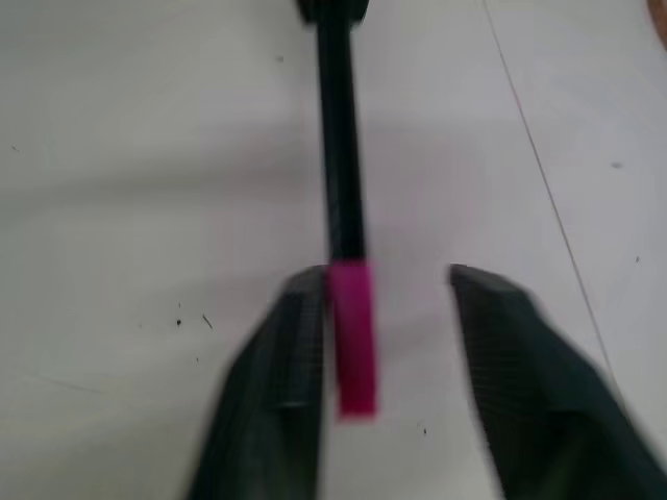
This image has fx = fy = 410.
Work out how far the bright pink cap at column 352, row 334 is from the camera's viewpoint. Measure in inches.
Approximately 3.8 in.
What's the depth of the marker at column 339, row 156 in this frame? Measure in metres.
Approximately 0.098 m.
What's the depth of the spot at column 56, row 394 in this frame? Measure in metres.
Approximately 0.129 m.
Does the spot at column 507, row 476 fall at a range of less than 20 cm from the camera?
Yes.
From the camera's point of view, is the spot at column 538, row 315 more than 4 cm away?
Yes.
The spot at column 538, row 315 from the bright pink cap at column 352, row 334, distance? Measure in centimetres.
Approximately 4.0 cm.
